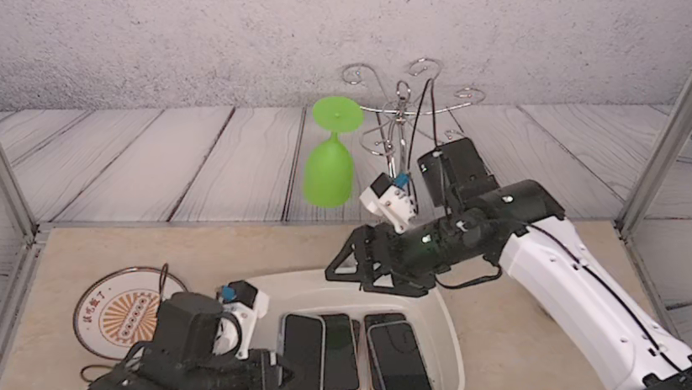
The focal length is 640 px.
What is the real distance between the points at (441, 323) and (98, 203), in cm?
69.0
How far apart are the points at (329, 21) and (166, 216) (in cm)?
50.8
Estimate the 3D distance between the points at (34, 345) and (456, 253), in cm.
72.8
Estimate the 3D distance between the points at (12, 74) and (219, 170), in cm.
37.8
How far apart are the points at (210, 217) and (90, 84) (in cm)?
34.2
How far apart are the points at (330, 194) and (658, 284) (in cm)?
67.9
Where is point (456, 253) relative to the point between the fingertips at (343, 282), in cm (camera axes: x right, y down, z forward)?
11.8, -3.4, -11.1
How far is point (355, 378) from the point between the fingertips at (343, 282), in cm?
22.4
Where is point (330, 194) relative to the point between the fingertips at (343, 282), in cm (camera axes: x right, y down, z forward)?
-0.7, -13.6, 18.3
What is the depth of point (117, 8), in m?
0.95
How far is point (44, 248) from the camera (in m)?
1.22
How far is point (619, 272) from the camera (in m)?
1.16
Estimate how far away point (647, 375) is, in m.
0.51
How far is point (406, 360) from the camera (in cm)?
98.9
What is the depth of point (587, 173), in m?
1.19
